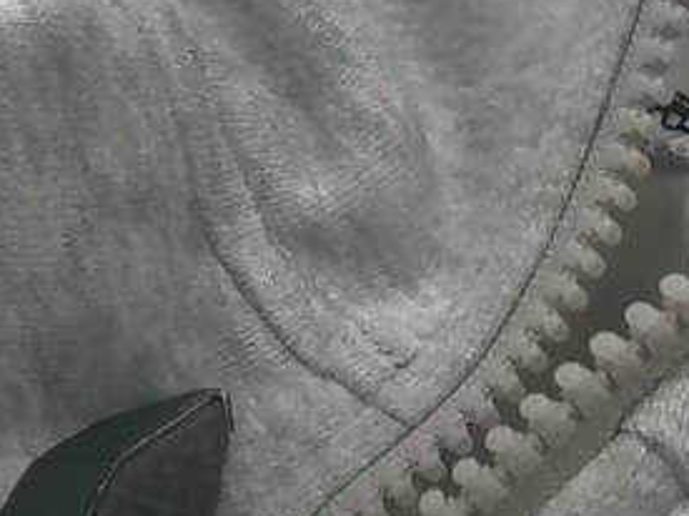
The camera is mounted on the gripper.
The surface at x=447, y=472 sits 0.086 m from the camera.
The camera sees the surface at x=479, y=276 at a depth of 0.096 m.
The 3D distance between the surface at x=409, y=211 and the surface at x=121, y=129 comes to 0.029 m.
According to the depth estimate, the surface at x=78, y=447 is 0.081 m from the camera.
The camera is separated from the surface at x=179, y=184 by 0.098 m.
